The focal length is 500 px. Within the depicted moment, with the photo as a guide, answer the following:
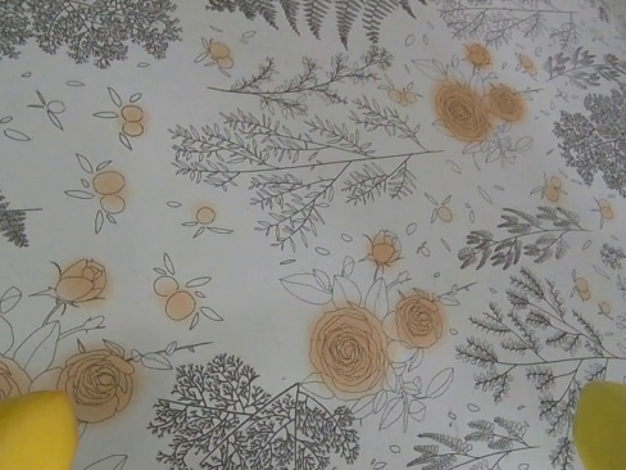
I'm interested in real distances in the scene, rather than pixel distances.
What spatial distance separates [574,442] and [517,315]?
69 mm

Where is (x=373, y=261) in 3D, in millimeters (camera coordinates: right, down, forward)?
(30, 13, 249)

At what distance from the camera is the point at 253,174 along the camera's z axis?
0.241 meters

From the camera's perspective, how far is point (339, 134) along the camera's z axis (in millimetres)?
270

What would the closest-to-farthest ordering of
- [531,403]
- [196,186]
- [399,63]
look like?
[196,186], [531,403], [399,63]

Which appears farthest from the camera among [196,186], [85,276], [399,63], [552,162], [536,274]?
[552,162]

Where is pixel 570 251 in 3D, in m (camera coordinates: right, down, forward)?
(0.158, 0.010, 0.304)

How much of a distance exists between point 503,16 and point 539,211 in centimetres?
16.1

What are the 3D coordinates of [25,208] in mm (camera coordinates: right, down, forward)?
(-115, -10, 198)

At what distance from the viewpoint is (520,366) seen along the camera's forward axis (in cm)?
25.9

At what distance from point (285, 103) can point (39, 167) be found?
122 millimetres

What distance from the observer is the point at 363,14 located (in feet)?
1.023

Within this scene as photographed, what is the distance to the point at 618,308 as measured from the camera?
11.91 inches

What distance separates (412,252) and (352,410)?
0.284 ft

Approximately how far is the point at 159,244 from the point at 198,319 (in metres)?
0.036

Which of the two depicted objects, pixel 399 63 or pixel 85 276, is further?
pixel 399 63

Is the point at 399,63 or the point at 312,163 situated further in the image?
the point at 399,63

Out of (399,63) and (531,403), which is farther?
(399,63)

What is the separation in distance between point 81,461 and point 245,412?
6.1 centimetres

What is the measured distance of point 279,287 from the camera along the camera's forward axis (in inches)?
8.89

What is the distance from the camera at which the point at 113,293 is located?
199mm

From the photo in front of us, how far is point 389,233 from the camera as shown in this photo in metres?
0.259

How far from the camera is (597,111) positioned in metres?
0.370
